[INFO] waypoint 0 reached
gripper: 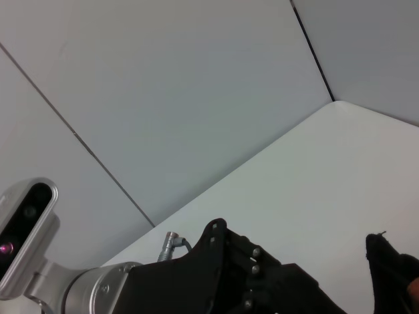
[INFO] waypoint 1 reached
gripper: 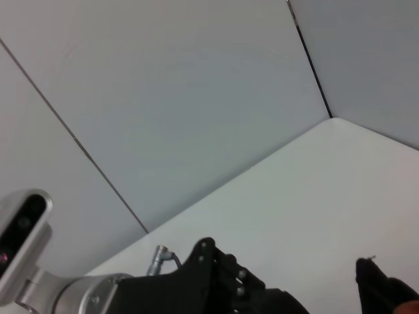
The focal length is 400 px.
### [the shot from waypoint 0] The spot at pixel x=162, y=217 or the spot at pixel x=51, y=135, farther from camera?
The spot at pixel x=162, y=217 is the more distant one.

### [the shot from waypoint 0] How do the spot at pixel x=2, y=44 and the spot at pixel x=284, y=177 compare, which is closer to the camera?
Pretty sure it's the spot at pixel x=2, y=44.

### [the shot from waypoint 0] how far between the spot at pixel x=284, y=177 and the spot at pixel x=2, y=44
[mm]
I get 457 mm.

